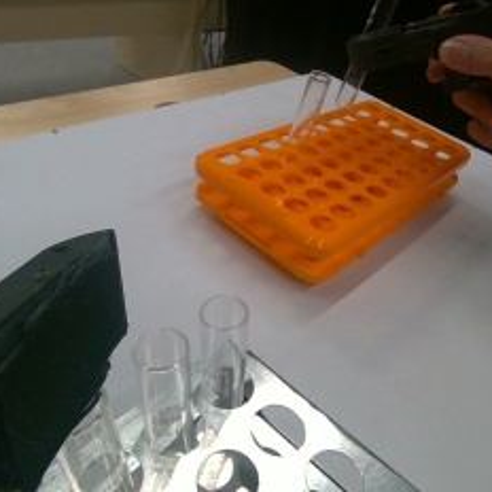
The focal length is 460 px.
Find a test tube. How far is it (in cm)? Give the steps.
Location: (223, 308)
Opposite edges: (202, 352), (244, 352)
Apparent size = 244 - 202 = 42 px
Actual size: about 1.3 cm
Depth = focal length * actual size / apparent size = 460 * 1.3 / 42 = 14.2 cm
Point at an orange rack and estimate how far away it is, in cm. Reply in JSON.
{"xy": [314, 194], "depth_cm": 32.7}
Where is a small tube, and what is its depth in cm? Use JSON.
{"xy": [319, 79], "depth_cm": 31.0}
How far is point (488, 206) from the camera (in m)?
0.460
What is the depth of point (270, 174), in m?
0.327
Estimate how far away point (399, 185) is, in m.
0.360
